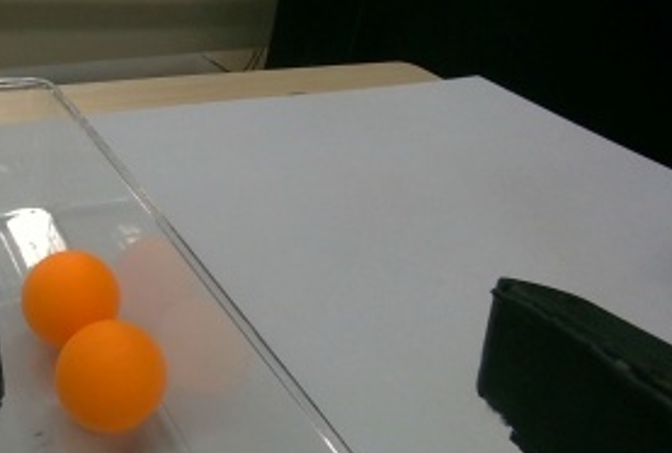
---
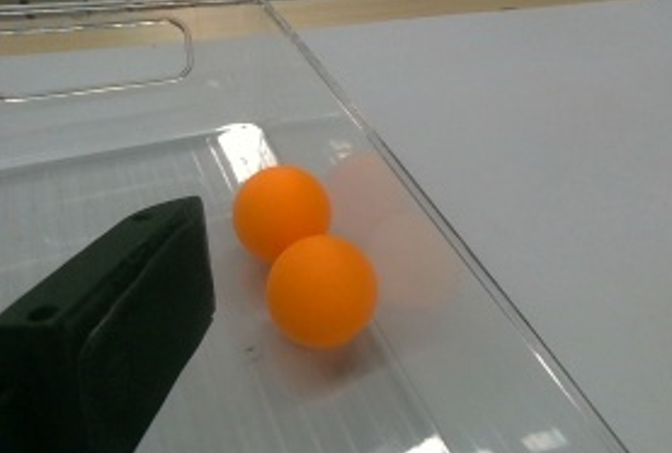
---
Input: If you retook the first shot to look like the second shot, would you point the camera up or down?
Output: down
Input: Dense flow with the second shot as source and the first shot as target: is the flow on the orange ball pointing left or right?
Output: left
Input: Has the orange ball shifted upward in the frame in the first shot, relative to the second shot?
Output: no
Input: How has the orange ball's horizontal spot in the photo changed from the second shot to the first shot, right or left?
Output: left
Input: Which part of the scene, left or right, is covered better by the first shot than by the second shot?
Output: right
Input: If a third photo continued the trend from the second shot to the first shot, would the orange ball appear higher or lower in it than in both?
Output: lower
